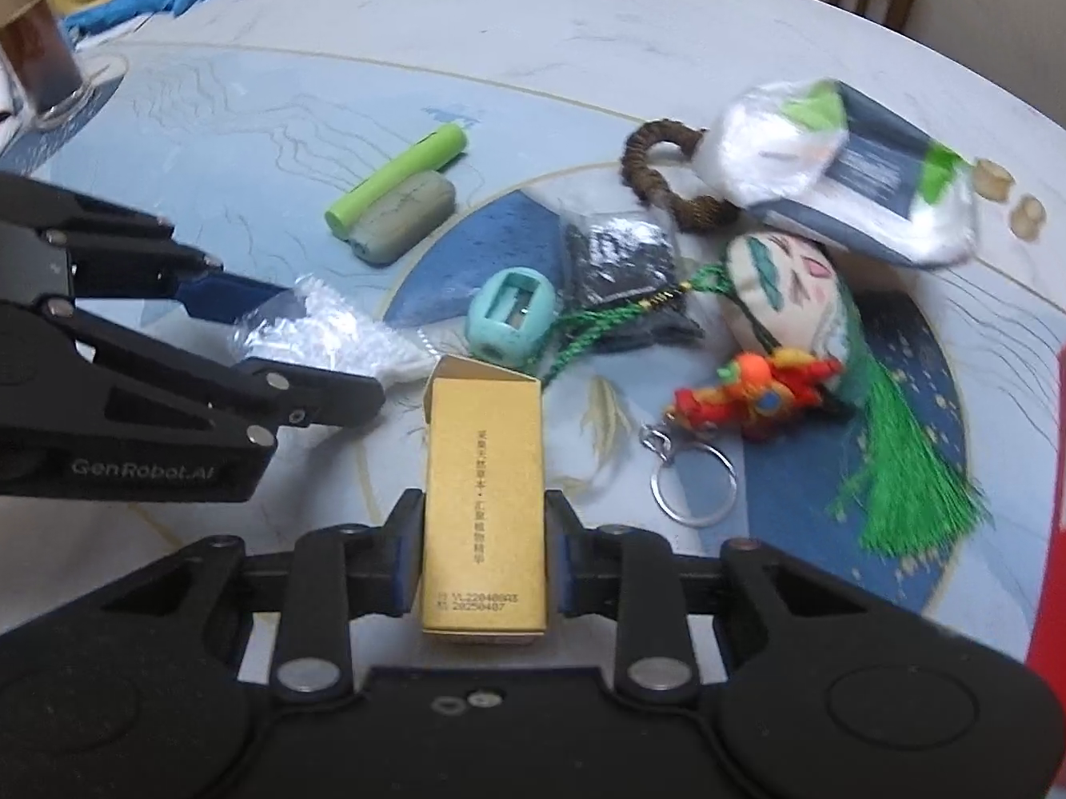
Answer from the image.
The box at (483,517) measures 3 cm across.
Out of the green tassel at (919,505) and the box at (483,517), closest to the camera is the box.
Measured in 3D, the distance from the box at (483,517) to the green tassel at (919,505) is 17 cm.
